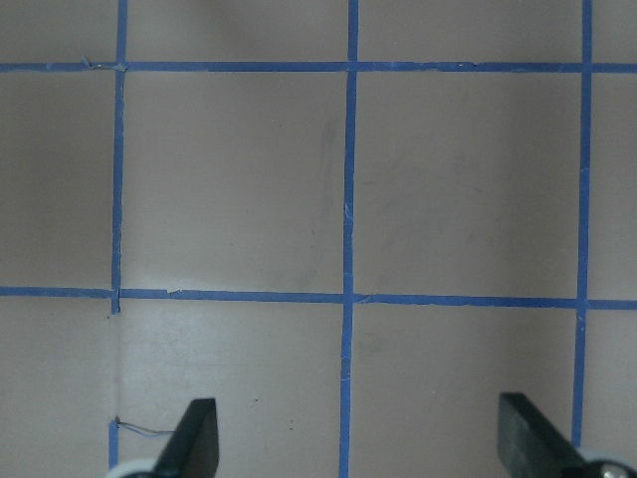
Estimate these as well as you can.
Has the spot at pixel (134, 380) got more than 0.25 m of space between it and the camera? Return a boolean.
True

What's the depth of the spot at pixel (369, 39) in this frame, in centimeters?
47.6 cm.

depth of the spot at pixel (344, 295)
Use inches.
19.0 in.

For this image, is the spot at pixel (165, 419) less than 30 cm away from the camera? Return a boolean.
False

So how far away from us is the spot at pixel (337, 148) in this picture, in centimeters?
48.0 cm.

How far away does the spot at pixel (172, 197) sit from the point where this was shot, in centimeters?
48.8 cm.

